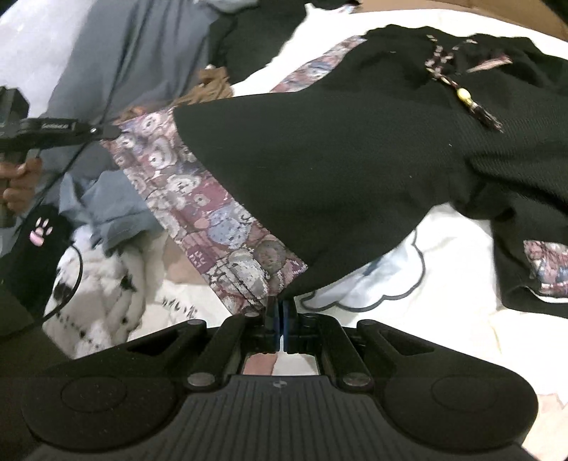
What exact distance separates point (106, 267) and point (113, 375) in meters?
0.493

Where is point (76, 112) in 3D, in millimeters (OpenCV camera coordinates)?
(-540, -336, 469)

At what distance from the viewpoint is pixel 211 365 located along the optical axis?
0.200 feet

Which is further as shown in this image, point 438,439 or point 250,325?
point 250,325

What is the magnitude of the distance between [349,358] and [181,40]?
2.390 ft

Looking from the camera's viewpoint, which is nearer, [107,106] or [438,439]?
[438,439]

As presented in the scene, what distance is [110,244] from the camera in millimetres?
438

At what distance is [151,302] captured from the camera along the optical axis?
42.1cm

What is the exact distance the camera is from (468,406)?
1.44 inches

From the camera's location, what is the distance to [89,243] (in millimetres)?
474

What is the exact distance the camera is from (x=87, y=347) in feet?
1.158

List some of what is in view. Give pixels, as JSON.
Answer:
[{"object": "shorts", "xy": [337, 148]}]

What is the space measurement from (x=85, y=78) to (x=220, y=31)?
36.6 centimetres

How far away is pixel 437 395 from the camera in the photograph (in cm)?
4.3

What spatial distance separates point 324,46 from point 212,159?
36.8 cm

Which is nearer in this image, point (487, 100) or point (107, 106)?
point (487, 100)

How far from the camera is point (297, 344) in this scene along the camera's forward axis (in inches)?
3.80

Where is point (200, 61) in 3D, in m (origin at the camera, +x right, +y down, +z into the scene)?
(-0.205, -0.451, 0.526)
